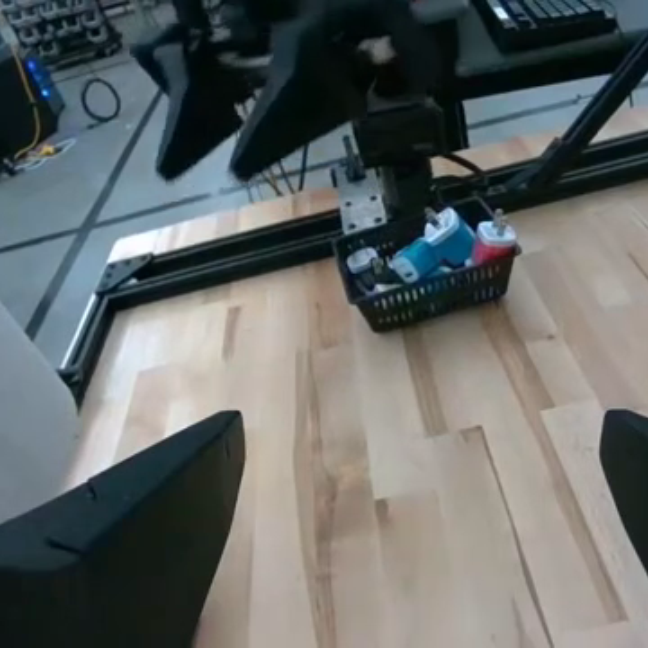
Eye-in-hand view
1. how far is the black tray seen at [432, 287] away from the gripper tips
40.4 centimetres
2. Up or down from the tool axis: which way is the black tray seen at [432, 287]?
down
